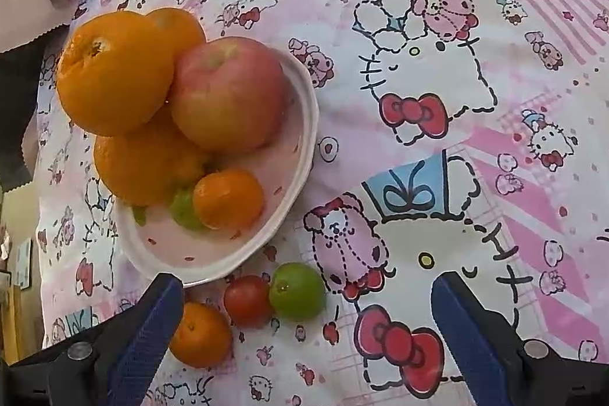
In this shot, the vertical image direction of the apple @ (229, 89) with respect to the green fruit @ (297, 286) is up.
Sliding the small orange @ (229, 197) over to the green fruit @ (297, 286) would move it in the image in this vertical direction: down.
